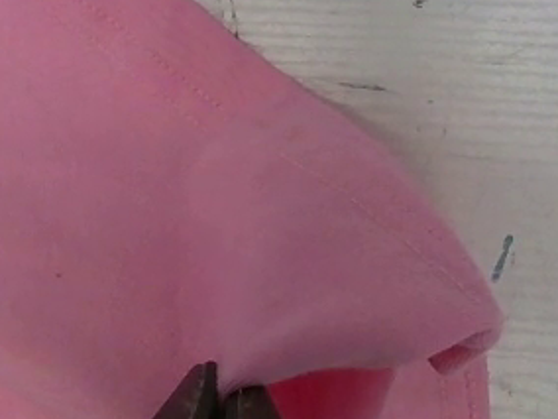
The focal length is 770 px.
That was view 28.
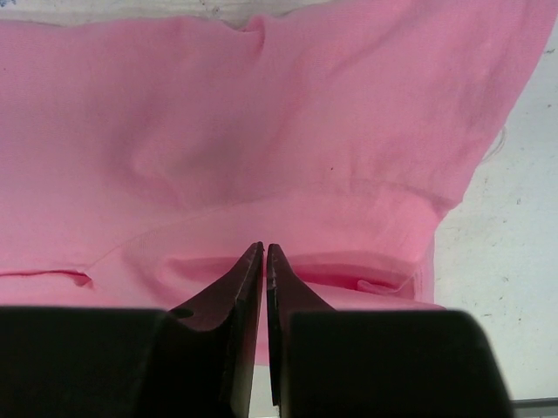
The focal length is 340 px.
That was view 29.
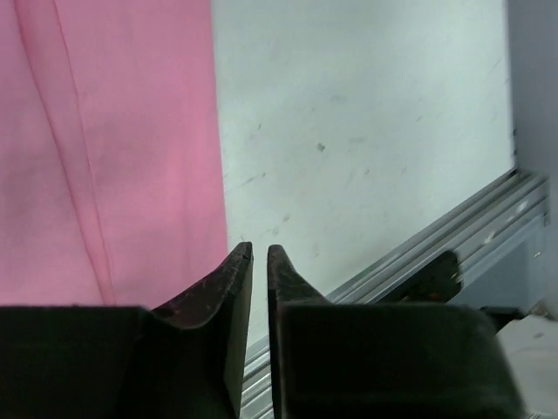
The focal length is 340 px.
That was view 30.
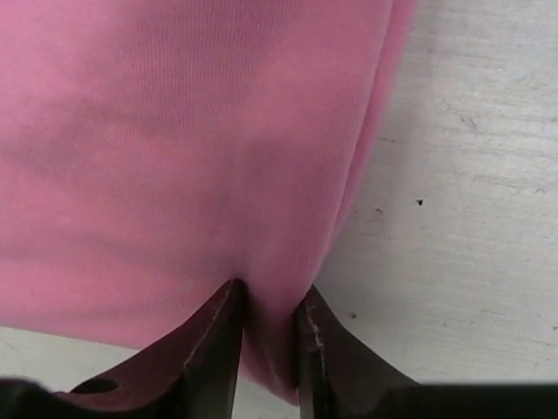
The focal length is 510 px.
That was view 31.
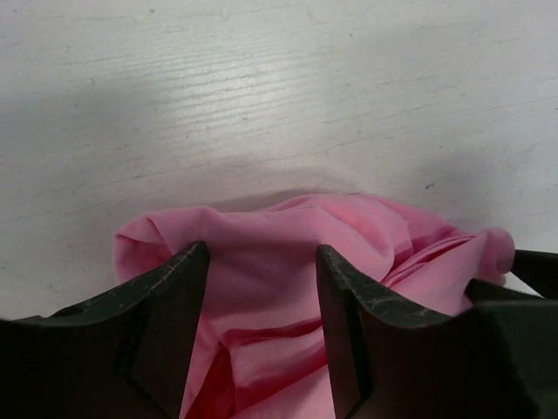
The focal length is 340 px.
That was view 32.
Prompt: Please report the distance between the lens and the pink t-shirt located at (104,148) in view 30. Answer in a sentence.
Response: The z-distance from the camera to the pink t-shirt located at (104,148) in view 30 is 9.3 in.

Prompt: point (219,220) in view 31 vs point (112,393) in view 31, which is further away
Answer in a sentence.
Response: In terms of distance to the camera, between point (219,220) in view 31 and point (112,393) in view 31 the larger belongs to point (219,220) in view 31.

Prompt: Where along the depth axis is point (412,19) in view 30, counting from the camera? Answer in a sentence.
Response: The scene depth at point (412,19) in view 30 is 12.6 in.

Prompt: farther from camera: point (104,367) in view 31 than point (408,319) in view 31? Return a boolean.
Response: true

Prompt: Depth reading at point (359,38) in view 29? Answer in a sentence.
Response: In camera coordinates, point (359,38) in view 29 has a depth of 5.4 in.

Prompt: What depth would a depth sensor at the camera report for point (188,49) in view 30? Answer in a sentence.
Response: The depth of point (188,49) in view 30 is 9.6 in.

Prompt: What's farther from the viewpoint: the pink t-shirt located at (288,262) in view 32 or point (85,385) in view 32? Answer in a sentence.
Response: Out of the pink t-shirt located at (288,262) in view 32 and point (85,385) in view 32, the one further from the camera is the pink t-shirt located at (288,262) in view 32.

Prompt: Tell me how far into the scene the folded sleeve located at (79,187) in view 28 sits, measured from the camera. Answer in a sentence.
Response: From where the picture was taken, the folded sleeve located at (79,187) in view 28 is about 7.8 in away.

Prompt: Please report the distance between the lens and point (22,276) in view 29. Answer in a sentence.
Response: The depth of point (22,276) in view 29 is 7.7 in.

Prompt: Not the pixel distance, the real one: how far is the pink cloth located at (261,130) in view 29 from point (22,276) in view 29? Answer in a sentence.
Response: The pink cloth located at (261,130) in view 29 and point (22,276) in view 29 sit about 6.5 in from each other.

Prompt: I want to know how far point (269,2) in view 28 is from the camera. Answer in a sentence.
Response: Point (269,2) in view 28 sits 7.5 in from the camera.

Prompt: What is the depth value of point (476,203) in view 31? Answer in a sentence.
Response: The camera sees point (476,203) in view 31 at a depth of 4.9 in.

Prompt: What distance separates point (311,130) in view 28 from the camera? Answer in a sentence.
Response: The scene depth at point (311,130) in view 28 is 7.3 in.

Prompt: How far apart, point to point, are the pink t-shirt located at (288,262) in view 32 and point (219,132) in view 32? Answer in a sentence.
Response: The segment joining the pink t-shirt located at (288,262) in view 32 and point (219,132) in view 32 has a length of 3.0 in.

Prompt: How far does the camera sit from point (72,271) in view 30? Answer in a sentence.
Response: The camera is separated from point (72,271) in view 30 by 9.8 in.

